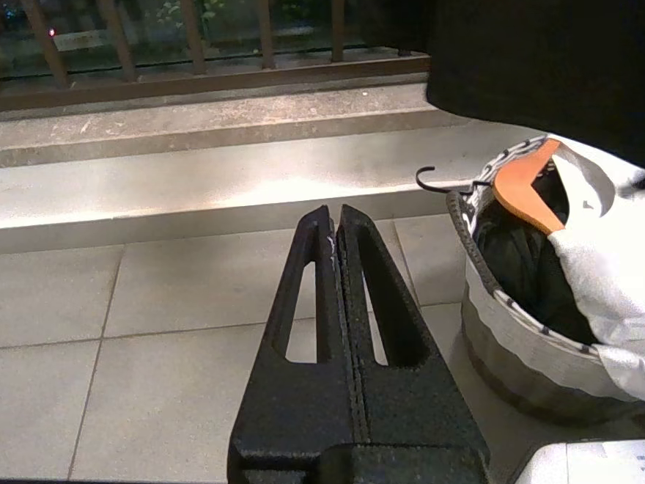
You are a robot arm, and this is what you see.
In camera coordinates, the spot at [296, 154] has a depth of 903 millimetres.
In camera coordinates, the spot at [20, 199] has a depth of 898 millimetres.
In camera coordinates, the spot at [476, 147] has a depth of 940 millimetres.
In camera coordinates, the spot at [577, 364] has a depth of 495 millimetres.
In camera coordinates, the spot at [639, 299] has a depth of 511 millimetres.
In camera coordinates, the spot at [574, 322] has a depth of 525 millimetres.
